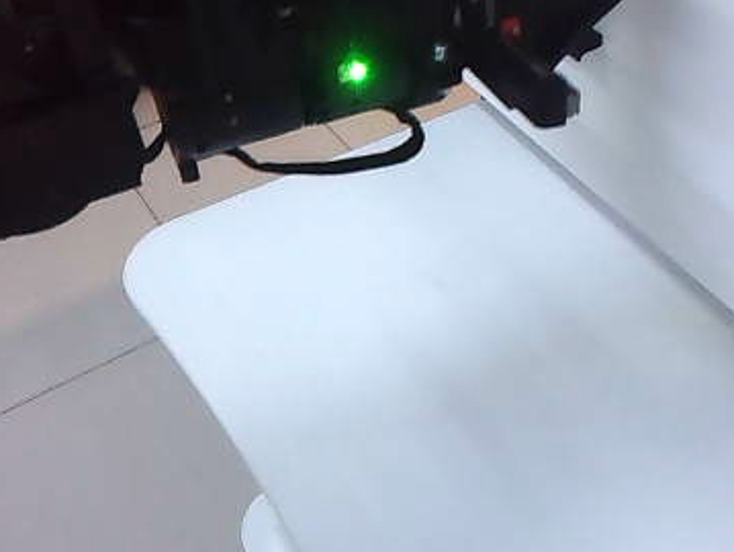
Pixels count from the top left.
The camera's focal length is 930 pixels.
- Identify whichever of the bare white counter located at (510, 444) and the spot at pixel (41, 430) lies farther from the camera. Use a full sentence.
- Of the pair the bare white counter located at (510, 444) and the spot at pixel (41, 430), the one farther out is the spot at pixel (41, 430).
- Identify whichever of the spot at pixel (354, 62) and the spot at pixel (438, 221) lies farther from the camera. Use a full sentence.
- Of the pair the spot at pixel (354, 62) and the spot at pixel (438, 221), the one farther out is the spot at pixel (438, 221).
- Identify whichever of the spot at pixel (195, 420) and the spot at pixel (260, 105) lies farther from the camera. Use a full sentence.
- Of the pair the spot at pixel (195, 420) and the spot at pixel (260, 105), the one farther out is the spot at pixel (195, 420).
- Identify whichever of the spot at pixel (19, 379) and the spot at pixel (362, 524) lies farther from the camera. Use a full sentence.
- Of the pair the spot at pixel (19, 379) and the spot at pixel (362, 524), the one farther out is the spot at pixel (19, 379).
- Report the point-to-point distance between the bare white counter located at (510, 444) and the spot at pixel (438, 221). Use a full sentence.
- distance from the bare white counter located at (510, 444) to the spot at pixel (438, 221) is roughly 192 mm
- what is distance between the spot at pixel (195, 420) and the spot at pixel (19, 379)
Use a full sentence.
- The vector from the spot at pixel (195, 420) to the spot at pixel (19, 379) has a length of 338 mm.
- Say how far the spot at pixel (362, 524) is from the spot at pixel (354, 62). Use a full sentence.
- The distance from the spot at pixel (362, 524) to the spot at pixel (354, 62) is 272 mm.
